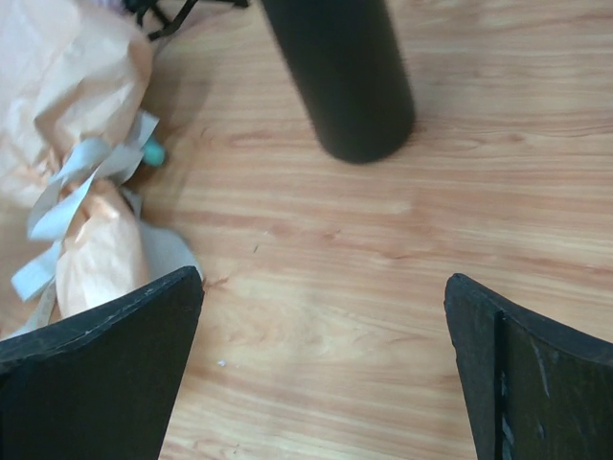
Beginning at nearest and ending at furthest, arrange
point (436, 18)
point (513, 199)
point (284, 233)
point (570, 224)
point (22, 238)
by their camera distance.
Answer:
1. point (570, 224)
2. point (513, 199)
3. point (284, 233)
4. point (436, 18)
5. point (22, 238)

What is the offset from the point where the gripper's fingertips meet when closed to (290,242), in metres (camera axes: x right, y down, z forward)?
(-0.019, -0.006, 0.224)

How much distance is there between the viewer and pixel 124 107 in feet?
1.39

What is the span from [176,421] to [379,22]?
0.34 meters

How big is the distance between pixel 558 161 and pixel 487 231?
0.08m

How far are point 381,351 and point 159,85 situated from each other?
1.408 ft

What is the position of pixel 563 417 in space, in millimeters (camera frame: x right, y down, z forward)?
(43, 31, 65)

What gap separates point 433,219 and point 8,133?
1.418 ft

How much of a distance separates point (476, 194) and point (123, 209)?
0.31 m

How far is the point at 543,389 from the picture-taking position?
0.236 ft

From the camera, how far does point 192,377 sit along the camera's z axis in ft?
1.17

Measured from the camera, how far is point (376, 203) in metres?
0.36

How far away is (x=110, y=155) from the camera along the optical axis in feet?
1.32

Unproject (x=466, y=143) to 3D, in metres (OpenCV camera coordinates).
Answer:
(0.142, -0.077, 0.353)

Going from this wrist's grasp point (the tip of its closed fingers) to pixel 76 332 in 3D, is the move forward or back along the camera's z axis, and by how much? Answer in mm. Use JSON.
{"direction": "back", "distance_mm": 58}

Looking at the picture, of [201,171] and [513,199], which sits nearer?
[513,199]

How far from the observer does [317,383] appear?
12.45 inches

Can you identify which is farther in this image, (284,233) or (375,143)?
(284,233)

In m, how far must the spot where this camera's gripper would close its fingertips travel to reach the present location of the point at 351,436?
0.20

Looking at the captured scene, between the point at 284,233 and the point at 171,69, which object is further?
the point at 171,69

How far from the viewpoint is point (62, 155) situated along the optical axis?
0.43m

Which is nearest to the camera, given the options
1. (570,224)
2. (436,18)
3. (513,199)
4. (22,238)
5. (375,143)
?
(570,224)

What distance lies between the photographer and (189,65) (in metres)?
0.53

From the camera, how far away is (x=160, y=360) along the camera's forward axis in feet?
0.39

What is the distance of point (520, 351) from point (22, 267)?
53.8 cm

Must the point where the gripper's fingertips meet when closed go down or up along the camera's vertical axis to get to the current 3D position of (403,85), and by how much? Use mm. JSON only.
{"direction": "up", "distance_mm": 135}

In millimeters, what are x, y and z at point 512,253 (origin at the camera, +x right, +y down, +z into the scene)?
(158, 18, 303)
